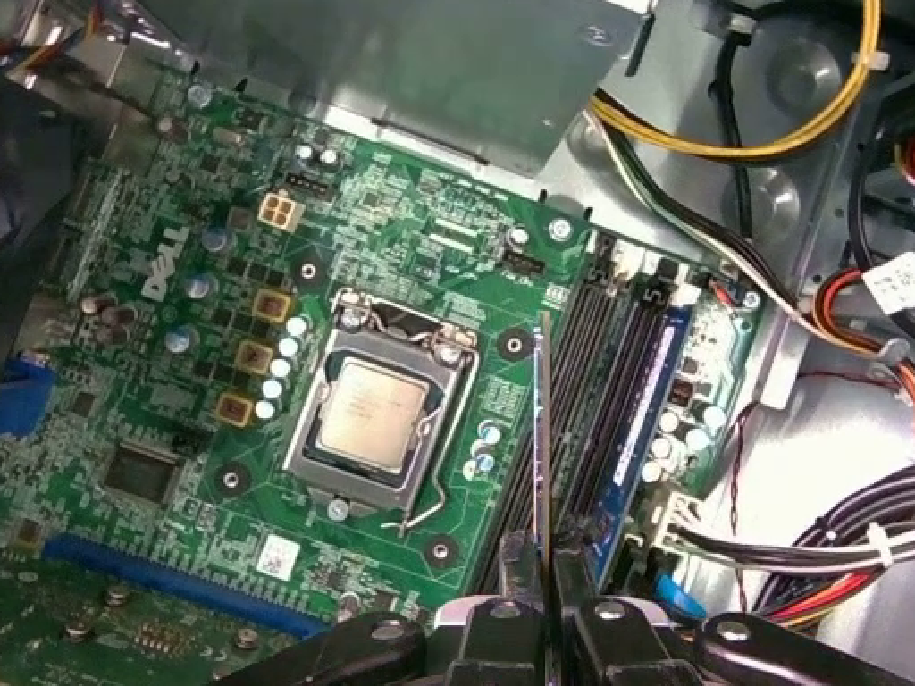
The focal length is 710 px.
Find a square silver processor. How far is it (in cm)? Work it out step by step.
Pixel: (372, 409)
Edges: (355, 462), (385, 366)
Apparent span = √((385 − 355)² + (462 − 366)²) = 101 px
Physical span ≈ 3.3 cm
Distance from the camera = focal length × physical span ÷ apparent span = 710 × 3.3 ÷ 101 = 23.2 cm
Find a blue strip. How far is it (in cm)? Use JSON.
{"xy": [67, 547], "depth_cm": 22.6}
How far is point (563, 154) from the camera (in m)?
0.261
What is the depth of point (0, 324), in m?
0.185
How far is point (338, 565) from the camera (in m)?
0.241
